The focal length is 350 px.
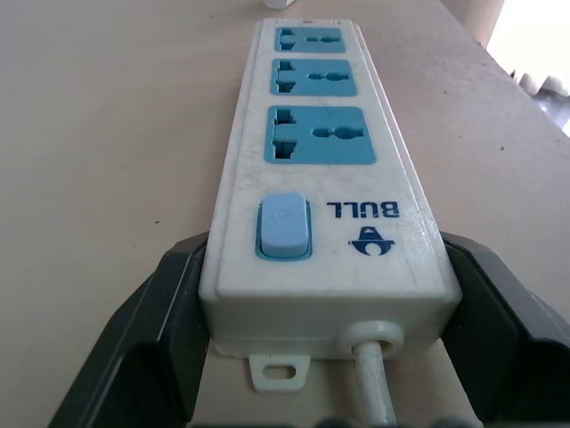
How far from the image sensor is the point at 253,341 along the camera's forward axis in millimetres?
86

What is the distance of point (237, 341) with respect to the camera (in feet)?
0.28

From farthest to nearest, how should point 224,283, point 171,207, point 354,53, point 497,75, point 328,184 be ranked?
point 497,75 → point 354,53 → point 171,207 → point 328,184 → point 224,283

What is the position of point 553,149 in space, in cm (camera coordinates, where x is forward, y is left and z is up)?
(16.9, -13.1, 3.2)

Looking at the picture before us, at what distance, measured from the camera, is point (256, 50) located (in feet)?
0.55

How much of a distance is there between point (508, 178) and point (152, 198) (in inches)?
5.94

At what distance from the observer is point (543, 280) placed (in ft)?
0.38

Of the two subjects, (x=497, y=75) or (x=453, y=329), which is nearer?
(x=453, y=329)

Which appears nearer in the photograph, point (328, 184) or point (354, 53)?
point (328, 184)

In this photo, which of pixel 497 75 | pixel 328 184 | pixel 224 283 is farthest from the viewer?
pixel 497 75

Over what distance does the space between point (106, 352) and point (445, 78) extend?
9.13 inches

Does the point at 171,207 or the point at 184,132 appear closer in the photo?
the point at 171,207

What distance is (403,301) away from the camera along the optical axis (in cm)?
7.4

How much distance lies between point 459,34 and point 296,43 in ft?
0.56

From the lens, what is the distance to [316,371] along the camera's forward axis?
0.308 feet

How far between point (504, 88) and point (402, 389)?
0.652ft

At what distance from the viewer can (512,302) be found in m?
0.06

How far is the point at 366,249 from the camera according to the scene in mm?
81

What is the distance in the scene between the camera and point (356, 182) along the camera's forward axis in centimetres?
9.7

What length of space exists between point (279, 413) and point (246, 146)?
7.5cm

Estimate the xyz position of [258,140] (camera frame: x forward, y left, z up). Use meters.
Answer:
(0.112, 0.008, 0.024)

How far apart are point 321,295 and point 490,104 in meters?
0.18

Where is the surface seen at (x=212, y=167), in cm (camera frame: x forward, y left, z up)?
(15.1, 3.1, 2.0)
